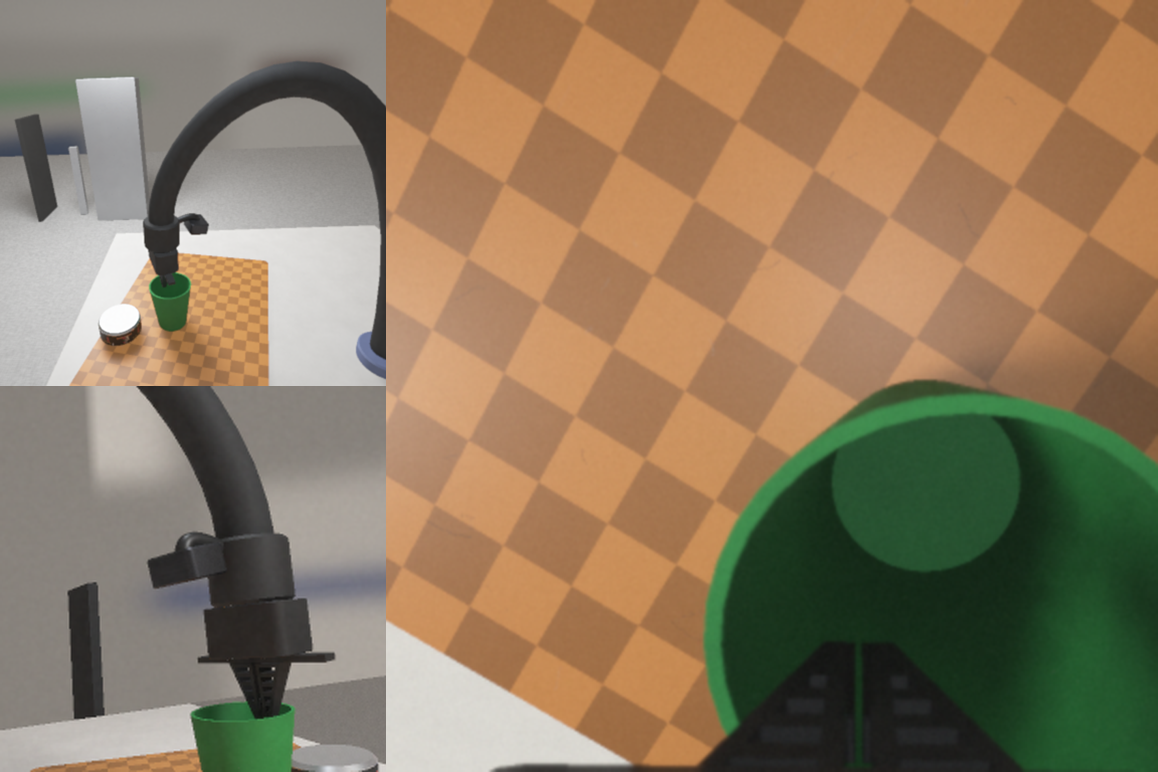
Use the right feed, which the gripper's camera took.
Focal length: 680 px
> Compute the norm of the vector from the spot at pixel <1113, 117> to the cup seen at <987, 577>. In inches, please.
Looks like 5.2 in.
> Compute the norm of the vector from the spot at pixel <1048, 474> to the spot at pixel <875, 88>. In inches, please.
Looks like 4.4 in.
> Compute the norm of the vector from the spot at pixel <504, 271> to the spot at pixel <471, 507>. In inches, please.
Looks like 3.0 in.
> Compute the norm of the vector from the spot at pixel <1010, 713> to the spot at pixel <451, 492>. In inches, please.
Looks like 6.9 in.
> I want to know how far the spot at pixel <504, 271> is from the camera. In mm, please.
I'd say 209 mm.
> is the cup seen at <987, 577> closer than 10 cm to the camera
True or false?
False
